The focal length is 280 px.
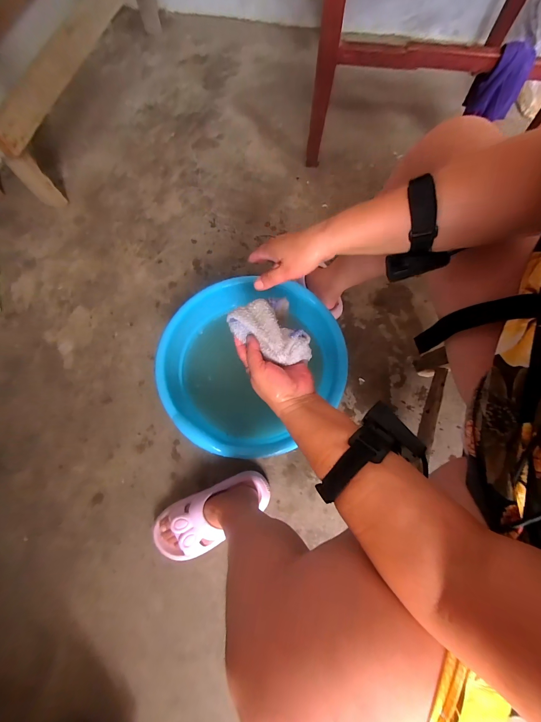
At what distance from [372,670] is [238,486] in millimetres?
473

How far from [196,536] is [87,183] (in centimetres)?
116.0

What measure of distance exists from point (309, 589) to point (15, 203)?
1432mm

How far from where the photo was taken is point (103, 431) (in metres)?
0.706

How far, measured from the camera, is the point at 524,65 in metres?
0.681

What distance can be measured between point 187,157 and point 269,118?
0.424 meters

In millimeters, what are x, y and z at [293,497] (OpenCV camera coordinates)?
(54, 316, 653)

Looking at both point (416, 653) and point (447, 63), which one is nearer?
point (416, 653)

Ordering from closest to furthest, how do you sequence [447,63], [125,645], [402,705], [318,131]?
[402,705] → [125,645] → [447,63] → [318,131]

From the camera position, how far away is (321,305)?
0.612 metres

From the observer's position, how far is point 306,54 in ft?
4.284

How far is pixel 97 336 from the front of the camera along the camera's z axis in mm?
801

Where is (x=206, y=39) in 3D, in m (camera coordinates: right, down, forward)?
(-0.292, -1.466, 1.289)

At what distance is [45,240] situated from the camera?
0.908m

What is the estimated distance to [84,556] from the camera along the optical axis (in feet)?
2.032

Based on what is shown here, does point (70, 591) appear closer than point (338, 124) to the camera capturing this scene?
Yes

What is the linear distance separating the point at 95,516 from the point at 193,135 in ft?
4.248

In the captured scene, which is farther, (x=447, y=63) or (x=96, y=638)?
(x=447, y=63)

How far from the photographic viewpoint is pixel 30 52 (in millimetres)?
1070

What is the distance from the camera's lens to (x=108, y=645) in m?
0.549

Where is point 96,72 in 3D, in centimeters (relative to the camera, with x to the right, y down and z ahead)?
(-69.5, -115.2, 112.9)

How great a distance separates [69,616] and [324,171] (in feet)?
4.556

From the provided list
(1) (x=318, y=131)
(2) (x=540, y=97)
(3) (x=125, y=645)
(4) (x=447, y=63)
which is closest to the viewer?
(3) (x=125, y=645)
